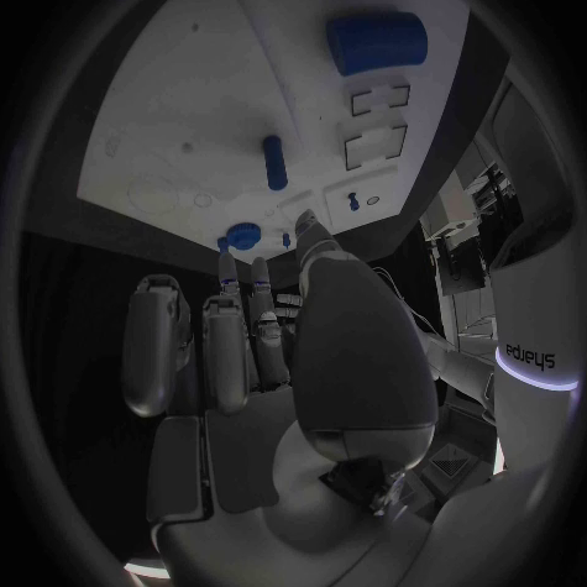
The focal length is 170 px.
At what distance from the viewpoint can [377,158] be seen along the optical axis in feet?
0.487

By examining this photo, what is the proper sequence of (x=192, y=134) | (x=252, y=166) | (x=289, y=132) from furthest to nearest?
(x=252, y=166), (x=289, y=132), (x=192, y=134)

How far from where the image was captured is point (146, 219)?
0.535 ft

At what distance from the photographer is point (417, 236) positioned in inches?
45.84

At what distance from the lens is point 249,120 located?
0.324 feet

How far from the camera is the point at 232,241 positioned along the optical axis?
261 mm

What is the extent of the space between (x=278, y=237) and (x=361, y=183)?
0.178 m

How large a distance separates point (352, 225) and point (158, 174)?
34.0 centimetres

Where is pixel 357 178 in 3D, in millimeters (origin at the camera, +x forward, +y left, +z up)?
(199, -89, 127)

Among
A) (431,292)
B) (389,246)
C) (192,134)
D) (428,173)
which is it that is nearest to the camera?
(192,134)

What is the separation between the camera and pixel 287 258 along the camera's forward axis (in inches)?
18.01

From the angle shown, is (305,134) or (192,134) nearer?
(192,134)

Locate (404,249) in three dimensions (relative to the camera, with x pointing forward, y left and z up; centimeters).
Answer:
(121.3, -94.6, 30.2)

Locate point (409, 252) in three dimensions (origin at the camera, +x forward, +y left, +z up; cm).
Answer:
(119.5, -98.4, 27.5)

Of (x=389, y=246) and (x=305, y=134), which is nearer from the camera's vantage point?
(x=305, y=134)

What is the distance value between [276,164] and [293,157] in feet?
0.143

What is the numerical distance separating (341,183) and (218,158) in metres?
0.161

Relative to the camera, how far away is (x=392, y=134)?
0.118 meters

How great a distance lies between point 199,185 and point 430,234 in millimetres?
1697

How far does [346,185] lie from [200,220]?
0.696 ft

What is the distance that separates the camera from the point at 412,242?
1.184 meters

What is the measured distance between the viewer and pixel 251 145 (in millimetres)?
120

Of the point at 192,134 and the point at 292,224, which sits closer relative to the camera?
the point at 192,134
